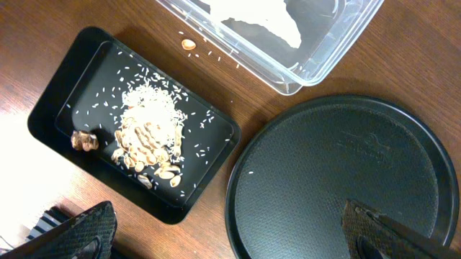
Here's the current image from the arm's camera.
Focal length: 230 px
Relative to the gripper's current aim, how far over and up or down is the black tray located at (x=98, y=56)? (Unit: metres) Left by 0.209 m, up by 0.016 m.
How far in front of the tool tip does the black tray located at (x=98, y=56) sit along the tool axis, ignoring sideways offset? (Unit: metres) 0.307 m.
